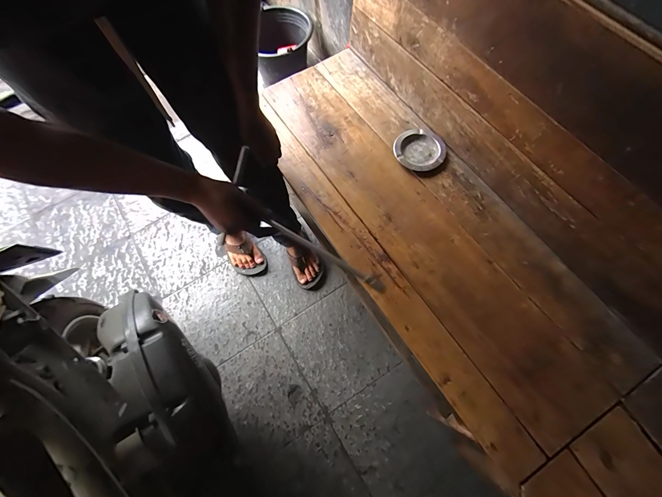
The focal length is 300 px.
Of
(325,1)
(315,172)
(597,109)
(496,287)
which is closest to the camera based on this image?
(597,109)

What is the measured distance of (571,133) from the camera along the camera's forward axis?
18.92 inches

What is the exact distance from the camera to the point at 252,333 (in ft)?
3.116

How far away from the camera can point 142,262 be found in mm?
1044

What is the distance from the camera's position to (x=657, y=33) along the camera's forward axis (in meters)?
0.362

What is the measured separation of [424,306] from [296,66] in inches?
45.36

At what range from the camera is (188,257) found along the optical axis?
1.045m

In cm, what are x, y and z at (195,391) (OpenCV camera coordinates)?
(-24.9, 26.3, 54.6)

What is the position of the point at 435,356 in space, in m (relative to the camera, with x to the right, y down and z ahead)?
(0.193, 0.198, 0.547)

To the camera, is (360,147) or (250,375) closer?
(360,147)

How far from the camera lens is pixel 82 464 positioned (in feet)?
1.143

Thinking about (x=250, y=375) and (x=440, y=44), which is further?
(x=250, y=375)

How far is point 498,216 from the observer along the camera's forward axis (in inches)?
24.90

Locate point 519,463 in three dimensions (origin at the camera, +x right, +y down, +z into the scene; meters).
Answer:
(0.308, 0.351, 0.484)

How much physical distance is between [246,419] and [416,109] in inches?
38.20

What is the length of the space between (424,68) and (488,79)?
16.1cm

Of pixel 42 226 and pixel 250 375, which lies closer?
pixel 250 375

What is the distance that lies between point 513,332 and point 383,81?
0.667m

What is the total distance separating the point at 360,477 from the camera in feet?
2.634

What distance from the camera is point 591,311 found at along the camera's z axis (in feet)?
1.842

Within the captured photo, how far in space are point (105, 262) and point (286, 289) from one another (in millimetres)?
653

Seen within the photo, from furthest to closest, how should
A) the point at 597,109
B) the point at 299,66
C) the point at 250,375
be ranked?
the point at 299,66 > the point at 250,375 > the point at 597,109

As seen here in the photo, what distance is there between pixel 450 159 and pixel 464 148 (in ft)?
0.120
